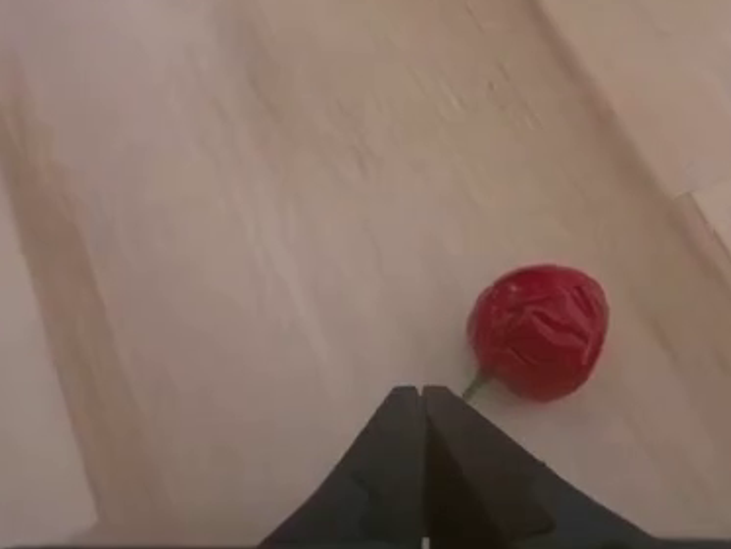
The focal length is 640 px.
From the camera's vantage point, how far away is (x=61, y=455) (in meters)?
0.13

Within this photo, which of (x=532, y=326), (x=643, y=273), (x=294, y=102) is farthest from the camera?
(x=294, y=102)

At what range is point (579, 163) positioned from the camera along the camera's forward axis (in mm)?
147

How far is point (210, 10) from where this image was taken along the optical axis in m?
0.17

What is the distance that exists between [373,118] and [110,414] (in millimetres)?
90

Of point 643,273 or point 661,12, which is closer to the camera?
point 643,273

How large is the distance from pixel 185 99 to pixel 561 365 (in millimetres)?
109

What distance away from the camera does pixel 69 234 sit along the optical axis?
0.15 meters

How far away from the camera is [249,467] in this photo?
128 mm

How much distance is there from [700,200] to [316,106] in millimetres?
91

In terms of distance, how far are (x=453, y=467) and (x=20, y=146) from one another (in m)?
0.14

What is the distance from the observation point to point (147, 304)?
141mm

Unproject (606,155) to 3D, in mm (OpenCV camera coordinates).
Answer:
(55, -27, 147)

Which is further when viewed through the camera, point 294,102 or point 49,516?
point 294,102

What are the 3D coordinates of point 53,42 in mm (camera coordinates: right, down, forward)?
(-82, -61, 168)

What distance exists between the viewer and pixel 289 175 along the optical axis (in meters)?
0.15

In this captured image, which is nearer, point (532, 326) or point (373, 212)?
point (532, 326)

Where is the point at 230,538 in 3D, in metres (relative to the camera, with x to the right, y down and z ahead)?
(-0.027, 0.052, 0.123)

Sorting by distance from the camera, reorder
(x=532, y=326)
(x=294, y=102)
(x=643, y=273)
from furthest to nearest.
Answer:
(x=294, y=102), (x=643, y=273), (x=532, y=326)

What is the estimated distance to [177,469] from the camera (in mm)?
129

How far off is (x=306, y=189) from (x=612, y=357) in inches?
3.01

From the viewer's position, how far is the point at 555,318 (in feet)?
0.38

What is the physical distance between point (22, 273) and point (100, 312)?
0.02m
